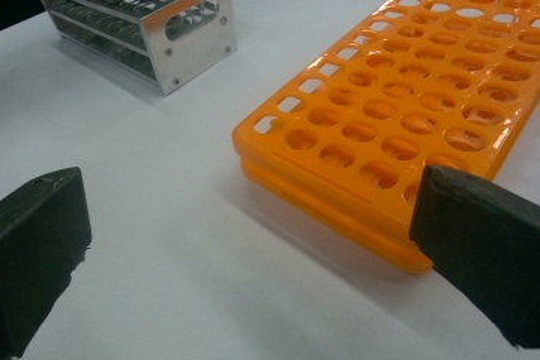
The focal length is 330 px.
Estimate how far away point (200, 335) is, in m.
0.167
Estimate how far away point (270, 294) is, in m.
0.175
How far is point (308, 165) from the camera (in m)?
0.166
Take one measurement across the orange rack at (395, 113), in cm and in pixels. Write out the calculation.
True size ~ 12.8 cm
Opposite edges: (328, 48), (505, 156)
Apparent size = sqrt((505 - 328)**2 + (156 - 48)**2) = 207 px
